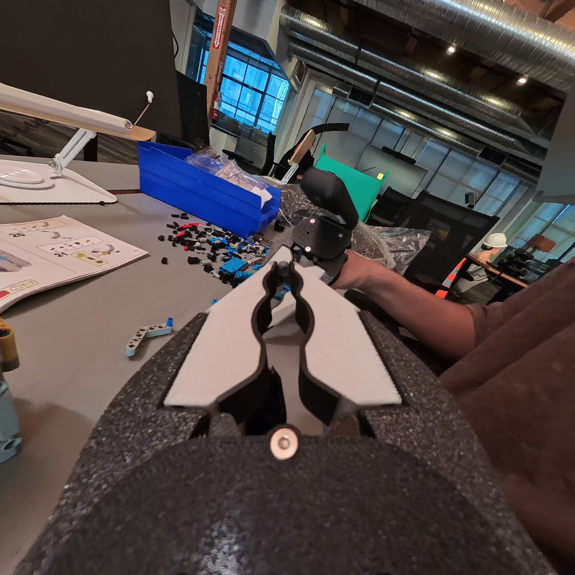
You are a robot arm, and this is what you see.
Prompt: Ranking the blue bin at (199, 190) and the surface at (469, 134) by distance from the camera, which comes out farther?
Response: The surface at (469, 134)

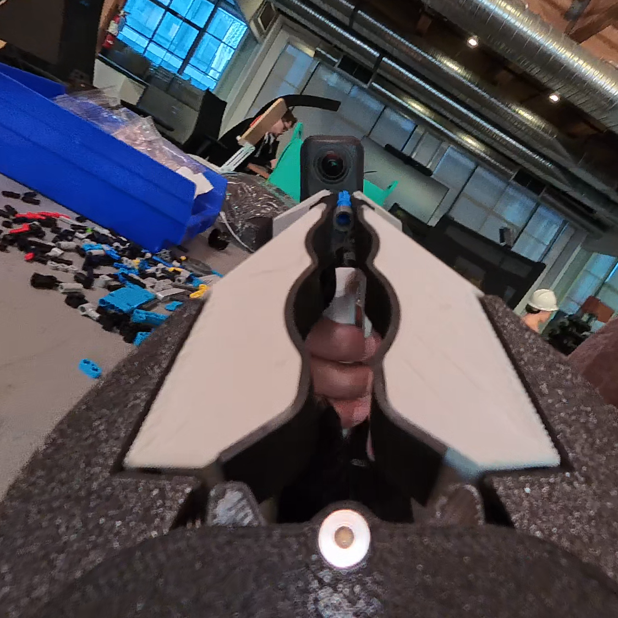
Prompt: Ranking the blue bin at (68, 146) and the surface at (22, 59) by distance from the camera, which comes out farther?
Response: The surface at (22, 59)

